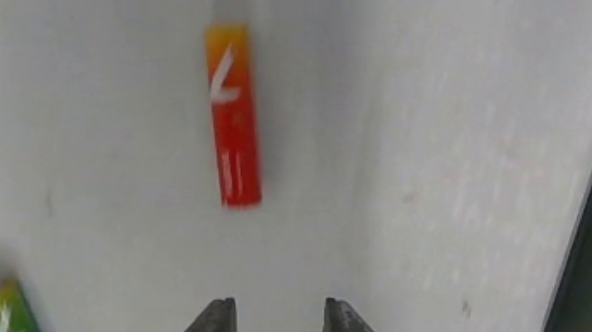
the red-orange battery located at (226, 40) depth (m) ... 0.150
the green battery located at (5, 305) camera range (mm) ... 181
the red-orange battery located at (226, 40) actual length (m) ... 0.042
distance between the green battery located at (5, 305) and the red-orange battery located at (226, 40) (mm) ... 94
